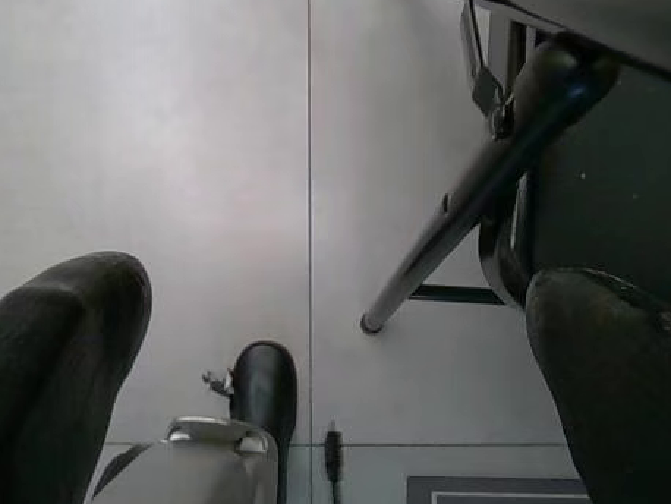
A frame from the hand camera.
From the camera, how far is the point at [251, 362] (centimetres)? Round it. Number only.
64

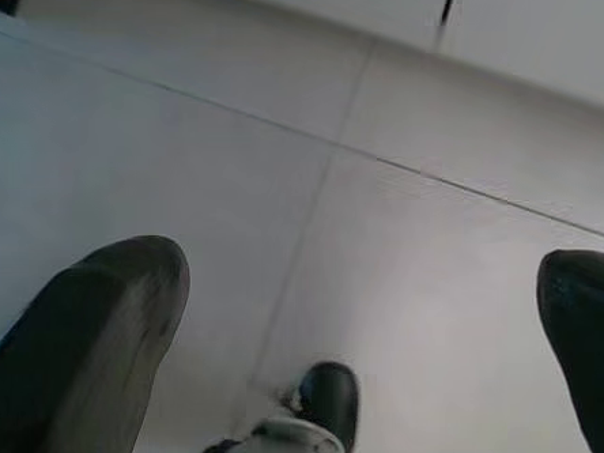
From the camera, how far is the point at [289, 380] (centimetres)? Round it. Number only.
64

